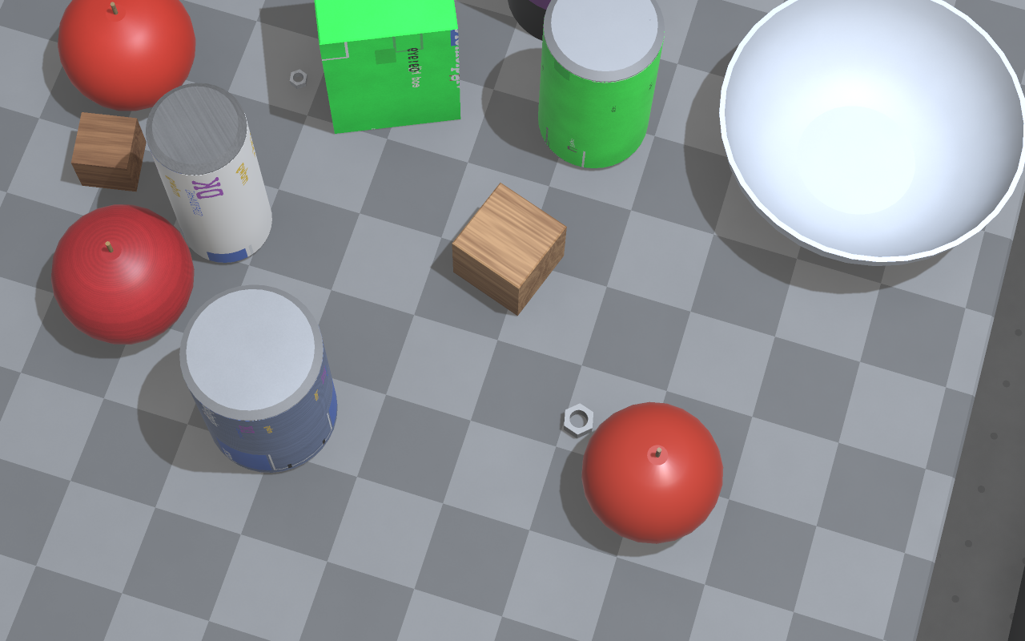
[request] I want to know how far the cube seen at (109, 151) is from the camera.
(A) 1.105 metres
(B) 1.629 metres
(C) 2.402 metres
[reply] A
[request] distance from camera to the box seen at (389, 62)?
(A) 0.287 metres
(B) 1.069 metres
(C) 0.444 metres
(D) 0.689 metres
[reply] B
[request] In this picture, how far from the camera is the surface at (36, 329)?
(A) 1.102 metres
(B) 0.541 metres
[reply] A
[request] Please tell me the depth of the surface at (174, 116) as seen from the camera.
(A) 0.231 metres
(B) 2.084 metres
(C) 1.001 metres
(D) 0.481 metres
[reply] C
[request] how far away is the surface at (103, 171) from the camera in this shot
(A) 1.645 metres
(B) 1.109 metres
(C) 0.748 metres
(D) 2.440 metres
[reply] B
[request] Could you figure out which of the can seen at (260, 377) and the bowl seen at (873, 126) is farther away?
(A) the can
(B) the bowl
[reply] B
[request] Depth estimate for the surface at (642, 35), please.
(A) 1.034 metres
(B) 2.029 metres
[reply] A
